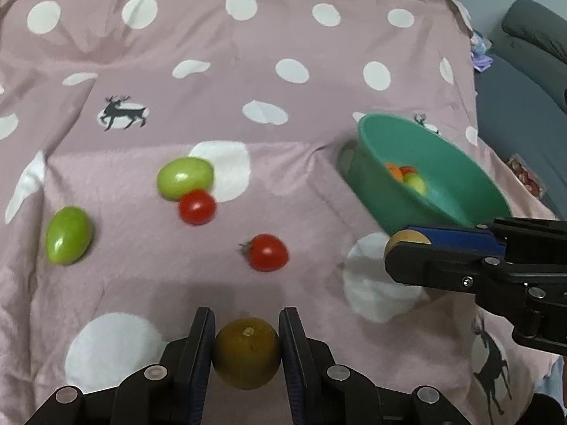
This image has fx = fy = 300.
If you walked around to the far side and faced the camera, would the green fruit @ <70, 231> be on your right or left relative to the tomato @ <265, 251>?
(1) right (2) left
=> (1) right
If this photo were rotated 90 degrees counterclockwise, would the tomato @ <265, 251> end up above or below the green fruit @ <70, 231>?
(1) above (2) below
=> (1) above
